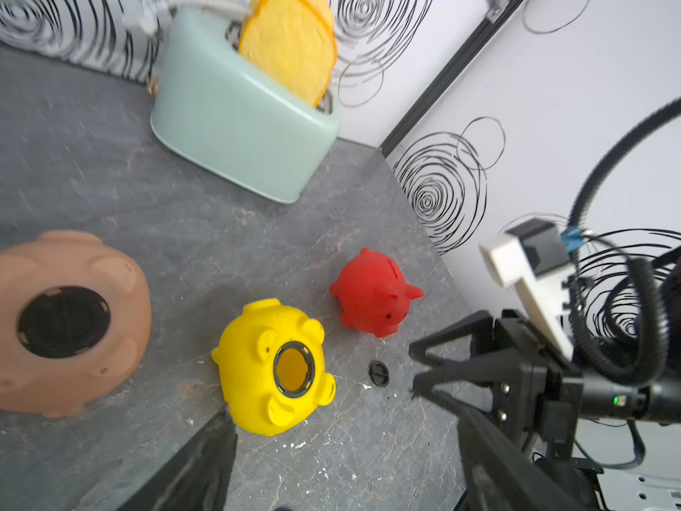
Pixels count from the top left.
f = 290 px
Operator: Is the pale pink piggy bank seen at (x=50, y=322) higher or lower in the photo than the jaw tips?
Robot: higher
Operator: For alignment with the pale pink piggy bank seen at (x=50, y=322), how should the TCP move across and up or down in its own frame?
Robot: left 189 mm and down 29 mm
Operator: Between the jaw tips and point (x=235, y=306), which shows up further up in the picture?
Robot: point (x=235, y=306)
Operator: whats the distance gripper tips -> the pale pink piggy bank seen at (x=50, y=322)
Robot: roughly 208 mm
